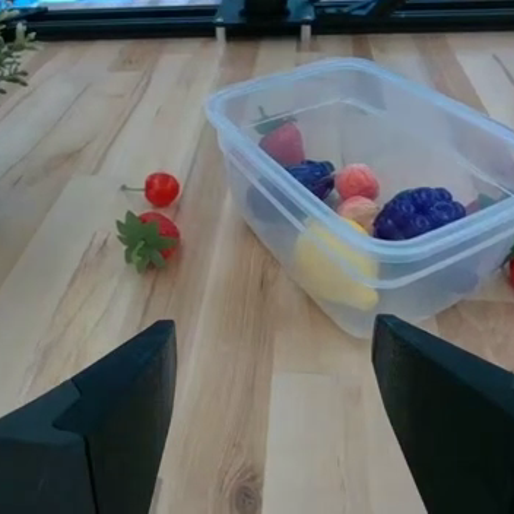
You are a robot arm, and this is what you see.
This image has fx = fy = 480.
Should the hand be moved left or right to match up with the pink fruit at (x=355, y=178)?

right

Does the yellow lemon lie closer than 25 centimetres to the tips of the claw? Write 1 for yes and 0 for no.

1

Do you know how far the fingertips are from the tupperware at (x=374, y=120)?

25.0 centimetres

